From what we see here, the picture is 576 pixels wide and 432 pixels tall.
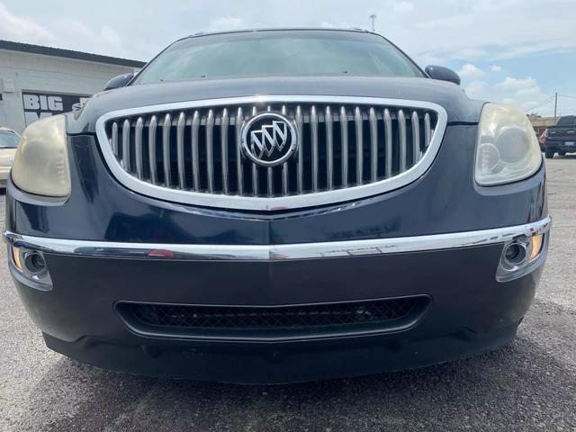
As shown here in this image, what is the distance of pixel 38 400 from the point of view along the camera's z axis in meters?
1.90

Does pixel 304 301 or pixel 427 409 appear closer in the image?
pixel 304 301

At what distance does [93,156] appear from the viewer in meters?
1.55

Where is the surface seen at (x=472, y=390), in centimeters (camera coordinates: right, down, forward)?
(73, 69, 187)

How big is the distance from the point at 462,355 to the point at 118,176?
4.22 ft

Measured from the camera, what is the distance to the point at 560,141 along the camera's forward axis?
60.3 feet

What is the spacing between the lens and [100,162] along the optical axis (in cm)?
154

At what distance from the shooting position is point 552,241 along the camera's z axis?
14.2ft

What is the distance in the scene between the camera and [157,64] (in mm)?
2842

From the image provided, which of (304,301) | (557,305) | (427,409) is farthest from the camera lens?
(557,305)

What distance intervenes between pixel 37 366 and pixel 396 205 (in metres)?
1.81

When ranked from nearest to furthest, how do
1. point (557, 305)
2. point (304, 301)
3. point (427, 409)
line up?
point (304, 301) < point (427, 409) < point (557, 305)

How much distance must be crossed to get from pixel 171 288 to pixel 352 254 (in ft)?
1.82

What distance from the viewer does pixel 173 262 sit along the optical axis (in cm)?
142

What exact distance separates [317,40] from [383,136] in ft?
5.17

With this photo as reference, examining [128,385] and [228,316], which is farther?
[128,385]

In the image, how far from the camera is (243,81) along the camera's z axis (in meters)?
1.66

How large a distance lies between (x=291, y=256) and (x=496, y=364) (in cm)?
125

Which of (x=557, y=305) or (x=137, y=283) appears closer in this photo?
(x=137, y=283)

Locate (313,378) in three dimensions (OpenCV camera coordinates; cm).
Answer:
(9, 54, 157)

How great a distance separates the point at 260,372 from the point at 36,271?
32.3 inches

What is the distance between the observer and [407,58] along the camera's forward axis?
2807mm

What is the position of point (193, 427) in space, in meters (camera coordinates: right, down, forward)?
(-0.34, 0.75, 1.69)
